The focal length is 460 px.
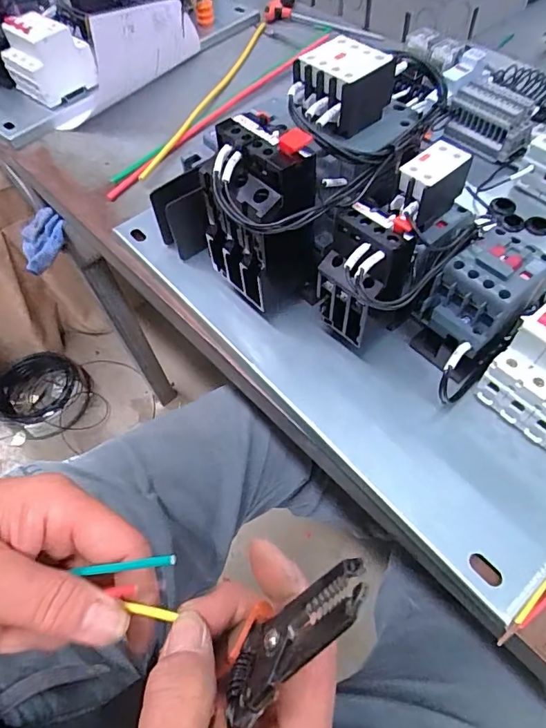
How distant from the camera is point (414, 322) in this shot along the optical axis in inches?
14.03

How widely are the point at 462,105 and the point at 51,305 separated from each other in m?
0.97

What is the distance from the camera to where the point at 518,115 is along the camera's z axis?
1.401 feet

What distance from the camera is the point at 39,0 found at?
0.55m

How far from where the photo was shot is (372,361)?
0.35 metres

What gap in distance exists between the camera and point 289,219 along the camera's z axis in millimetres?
273

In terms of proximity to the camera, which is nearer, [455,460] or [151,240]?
[455,460]

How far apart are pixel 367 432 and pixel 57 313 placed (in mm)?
1026

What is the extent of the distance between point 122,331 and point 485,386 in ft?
2.08

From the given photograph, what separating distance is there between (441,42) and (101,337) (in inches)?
37.73

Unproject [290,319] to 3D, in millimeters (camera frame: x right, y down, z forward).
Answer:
(14, -35, 367)

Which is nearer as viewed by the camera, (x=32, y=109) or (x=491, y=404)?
(x=491, y=404)

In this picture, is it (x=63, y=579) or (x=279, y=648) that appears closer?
(x=279, y=648)

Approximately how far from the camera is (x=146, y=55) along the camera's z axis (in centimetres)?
55.6

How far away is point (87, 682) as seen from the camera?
321 millimetres

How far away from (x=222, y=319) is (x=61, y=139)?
345 millimetres

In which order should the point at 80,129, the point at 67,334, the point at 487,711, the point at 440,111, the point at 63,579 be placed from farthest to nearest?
the point at 67,334
the point at 80,129
the point at 487,711
the point at 440,111
the point at 63,579

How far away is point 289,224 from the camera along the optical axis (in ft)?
0.91

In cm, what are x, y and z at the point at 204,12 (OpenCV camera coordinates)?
(-9.4, -47.9, 63.1)

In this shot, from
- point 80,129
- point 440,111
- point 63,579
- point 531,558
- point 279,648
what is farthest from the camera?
point 80,129

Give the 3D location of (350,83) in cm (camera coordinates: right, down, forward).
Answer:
(4.7, -16.9, 27.9)

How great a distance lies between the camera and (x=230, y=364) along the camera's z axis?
367 mm

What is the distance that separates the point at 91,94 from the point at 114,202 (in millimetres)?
197
